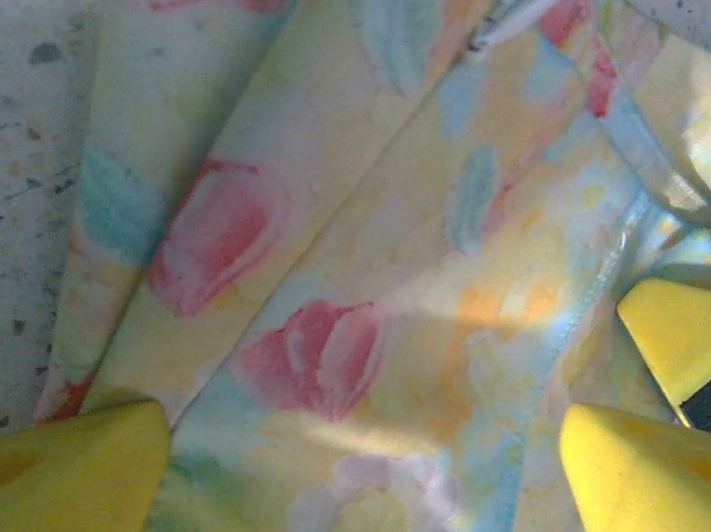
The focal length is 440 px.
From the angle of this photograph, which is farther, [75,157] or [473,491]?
[473,491]

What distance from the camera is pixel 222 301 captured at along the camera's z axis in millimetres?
94

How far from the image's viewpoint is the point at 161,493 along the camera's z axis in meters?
0.101

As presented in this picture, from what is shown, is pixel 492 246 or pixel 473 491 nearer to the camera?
pixel 492 246

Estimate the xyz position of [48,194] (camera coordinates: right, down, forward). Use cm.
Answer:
(-5.3, -1.2, 7.5)

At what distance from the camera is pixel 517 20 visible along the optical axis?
108 mm

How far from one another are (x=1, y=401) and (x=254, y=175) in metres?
0.064

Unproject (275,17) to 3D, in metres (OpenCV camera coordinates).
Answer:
(-0.015, -0.047, 0.083)

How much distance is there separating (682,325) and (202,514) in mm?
141

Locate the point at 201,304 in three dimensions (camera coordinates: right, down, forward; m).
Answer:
(-0.032, 0.008, 0.091)

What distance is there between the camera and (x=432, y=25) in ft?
0.315

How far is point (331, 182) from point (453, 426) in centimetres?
9.6

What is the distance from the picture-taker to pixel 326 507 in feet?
0.425

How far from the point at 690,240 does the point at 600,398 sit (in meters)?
0.067

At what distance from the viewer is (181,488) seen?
4.08 inches

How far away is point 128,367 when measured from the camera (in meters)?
0.087

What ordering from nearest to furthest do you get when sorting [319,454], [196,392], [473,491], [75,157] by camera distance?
1. [75,157]
2. [196,392]
3. [319,454]
4. [473,491]

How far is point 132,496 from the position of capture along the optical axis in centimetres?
8.3

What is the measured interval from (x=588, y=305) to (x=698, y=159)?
5.9cm

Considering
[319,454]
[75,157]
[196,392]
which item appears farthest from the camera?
[319,454]

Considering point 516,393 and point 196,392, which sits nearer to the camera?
point 196,392

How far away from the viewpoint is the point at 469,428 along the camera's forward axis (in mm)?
152

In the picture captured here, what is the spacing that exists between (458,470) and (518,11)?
0.140 meters
